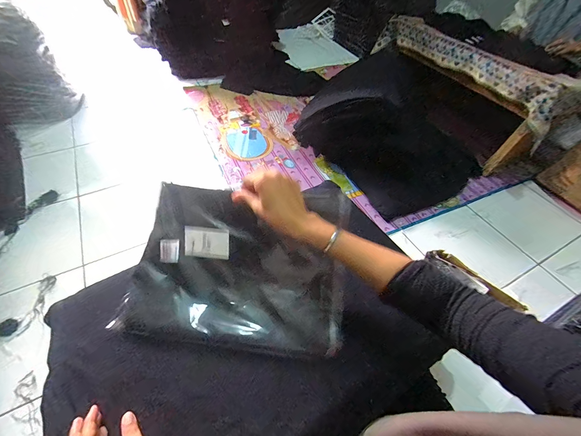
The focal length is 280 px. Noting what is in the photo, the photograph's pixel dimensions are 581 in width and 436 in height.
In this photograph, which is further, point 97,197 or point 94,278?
point 97,197

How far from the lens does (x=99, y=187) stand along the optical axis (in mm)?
992

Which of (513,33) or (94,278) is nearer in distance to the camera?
(94,278)

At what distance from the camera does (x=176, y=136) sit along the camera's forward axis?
3.909 ft

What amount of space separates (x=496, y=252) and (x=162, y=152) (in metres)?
1.263

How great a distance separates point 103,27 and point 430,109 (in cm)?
244.9

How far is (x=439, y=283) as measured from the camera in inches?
13.63

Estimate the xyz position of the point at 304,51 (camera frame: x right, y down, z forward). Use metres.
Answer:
(0.105, -1.210, 2.006)

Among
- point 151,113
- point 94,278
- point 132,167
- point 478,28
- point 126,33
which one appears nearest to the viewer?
point 94,278

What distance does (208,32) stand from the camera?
4.521ft

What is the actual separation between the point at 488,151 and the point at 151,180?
4.217 ft

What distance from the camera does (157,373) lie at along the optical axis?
0.402m

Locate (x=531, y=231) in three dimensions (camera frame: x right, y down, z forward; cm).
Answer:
(82.7, 4.8, 94.4)

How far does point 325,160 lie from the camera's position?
1113mm

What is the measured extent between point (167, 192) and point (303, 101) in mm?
1091

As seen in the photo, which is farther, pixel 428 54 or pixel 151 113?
pixel 151 113

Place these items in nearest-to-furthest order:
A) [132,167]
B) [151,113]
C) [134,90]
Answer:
[132,167] < [151,113] < [134,90]

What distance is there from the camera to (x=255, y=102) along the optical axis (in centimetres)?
136.0

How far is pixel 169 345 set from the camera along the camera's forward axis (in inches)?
16.69

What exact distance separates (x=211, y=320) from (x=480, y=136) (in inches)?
45.39

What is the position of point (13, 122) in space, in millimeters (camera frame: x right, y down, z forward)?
(-1111, -384, 1103)

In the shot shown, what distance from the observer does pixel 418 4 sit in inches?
39.66

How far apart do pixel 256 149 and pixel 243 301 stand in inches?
32.01
